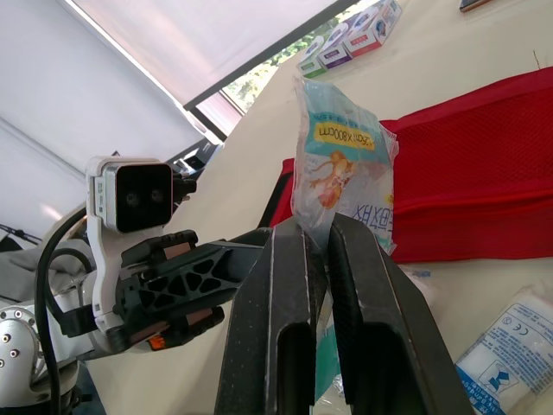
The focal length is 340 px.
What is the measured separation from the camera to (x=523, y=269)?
0.195 m

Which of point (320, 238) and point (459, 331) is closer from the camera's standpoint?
point (320, 238)

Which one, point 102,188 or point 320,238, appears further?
point 102,188

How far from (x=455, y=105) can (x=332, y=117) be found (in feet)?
0.823

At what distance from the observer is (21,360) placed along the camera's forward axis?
23.6 cm

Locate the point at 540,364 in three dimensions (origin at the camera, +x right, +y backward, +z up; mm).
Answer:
(121, -155, -72)

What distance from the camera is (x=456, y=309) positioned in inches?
8.13

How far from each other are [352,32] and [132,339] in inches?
20.72

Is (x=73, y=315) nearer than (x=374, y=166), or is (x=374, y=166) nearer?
(x=374, y=166)

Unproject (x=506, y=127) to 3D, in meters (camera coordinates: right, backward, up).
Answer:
(0.169, -0.246, 0.060)

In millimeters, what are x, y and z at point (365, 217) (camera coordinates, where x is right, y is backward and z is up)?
(30, -115, -3)

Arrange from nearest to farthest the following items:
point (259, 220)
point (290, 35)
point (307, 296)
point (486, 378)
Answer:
point (307, 296) < point (486, 378) < point (259, 220) < point (290, 35)

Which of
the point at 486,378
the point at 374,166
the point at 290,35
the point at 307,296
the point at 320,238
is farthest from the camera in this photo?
the point at 290,35

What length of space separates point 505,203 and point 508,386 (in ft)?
0.364

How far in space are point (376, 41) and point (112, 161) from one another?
0.442 m

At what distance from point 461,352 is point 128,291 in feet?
0.630

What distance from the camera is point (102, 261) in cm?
20.1

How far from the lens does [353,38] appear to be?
519 millimetres

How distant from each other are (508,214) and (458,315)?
71 millimetres

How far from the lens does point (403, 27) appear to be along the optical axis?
48.9 centimetres

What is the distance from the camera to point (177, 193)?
0.239m

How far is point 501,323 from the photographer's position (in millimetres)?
171

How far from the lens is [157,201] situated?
0.720 feet
